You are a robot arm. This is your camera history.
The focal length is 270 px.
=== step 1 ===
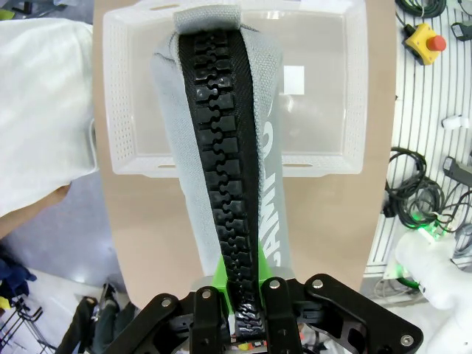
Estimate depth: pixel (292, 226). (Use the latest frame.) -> 53.4 cm.
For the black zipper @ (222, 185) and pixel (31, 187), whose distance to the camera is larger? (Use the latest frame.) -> Pixel (31, 187).
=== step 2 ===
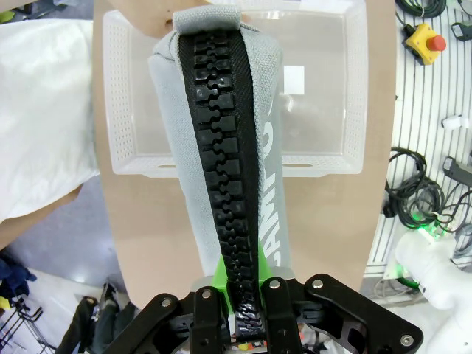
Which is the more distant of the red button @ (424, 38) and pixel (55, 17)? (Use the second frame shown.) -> Pixel (55, 17).
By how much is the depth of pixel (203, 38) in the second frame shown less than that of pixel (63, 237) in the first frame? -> 164.6 cm.
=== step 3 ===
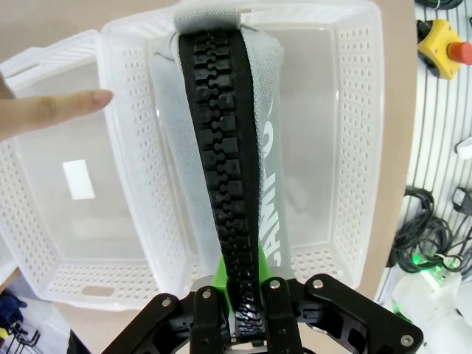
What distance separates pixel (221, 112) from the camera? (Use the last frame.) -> 9.0 cm.
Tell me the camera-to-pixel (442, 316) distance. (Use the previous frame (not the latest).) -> 137.9 cm.
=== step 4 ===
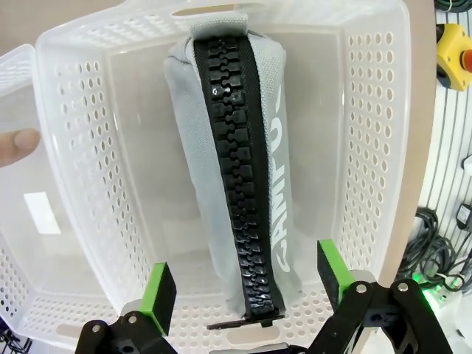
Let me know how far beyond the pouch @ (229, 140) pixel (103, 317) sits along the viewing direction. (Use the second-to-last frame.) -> 31.2 cm.
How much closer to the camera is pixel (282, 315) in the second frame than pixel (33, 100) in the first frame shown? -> 30.0 cm.
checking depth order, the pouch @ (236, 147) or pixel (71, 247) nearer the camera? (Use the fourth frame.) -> The pouch @ (236, 147).
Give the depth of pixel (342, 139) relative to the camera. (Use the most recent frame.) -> 21.4 cm.
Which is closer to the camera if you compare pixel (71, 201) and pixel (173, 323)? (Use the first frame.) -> Pixel (173, 323).
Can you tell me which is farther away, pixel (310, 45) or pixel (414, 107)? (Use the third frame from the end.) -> Pixel (414, 107).
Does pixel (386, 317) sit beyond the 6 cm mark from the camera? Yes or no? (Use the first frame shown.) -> Yes.
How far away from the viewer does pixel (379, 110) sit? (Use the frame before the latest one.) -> 18.8 cm.
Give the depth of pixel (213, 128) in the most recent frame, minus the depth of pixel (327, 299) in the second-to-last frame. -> 2.1 cm.
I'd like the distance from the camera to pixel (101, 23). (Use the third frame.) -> 21.8 cm.
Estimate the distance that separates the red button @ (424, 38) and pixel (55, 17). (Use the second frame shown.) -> 189.0 cm.
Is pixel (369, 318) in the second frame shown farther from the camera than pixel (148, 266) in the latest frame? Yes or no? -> No.
